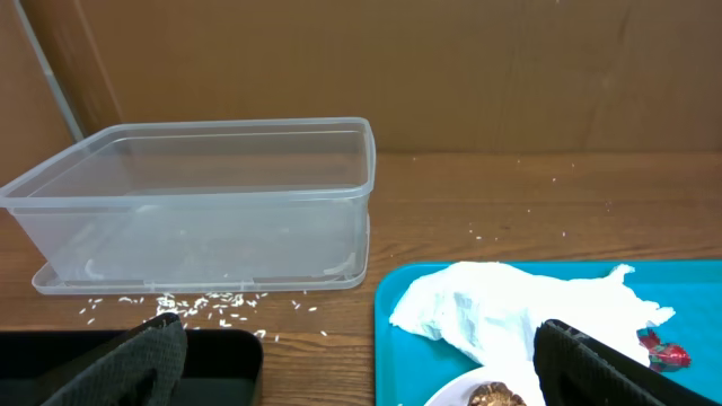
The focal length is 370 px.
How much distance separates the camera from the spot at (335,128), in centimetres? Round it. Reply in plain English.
The camera sees the spot at (335,128) at a depth of 43cm.
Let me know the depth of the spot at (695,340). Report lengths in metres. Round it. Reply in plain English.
From the lens, the spot at (695,340) is about 0.28m away.
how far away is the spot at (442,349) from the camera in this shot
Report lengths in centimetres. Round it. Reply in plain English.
From where the picture was taken, the spot at (442,349) is about 28cm away.
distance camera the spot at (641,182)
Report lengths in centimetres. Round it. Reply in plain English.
Relative to the camera, the spot at (641,182) sits at a depth of 50cm.
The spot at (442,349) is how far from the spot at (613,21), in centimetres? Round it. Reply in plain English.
The distance of the spot at (613,21) from the spot at (442,349) is about 51cm.
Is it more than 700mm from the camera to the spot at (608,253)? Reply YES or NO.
NO.
